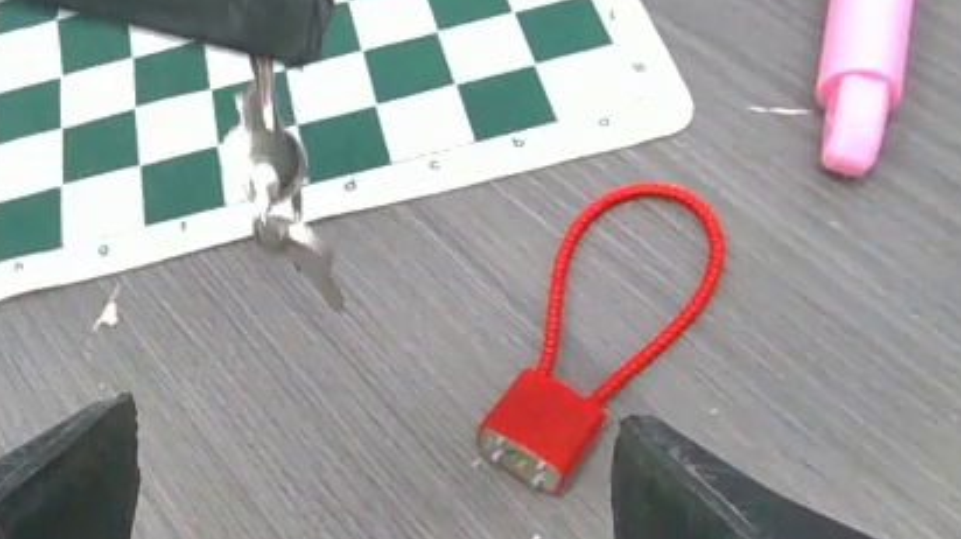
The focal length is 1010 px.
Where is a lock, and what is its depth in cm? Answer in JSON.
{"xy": [539, 432], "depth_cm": 33.7}
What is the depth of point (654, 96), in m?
0.436
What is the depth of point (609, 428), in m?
0.357
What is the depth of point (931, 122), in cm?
40.7
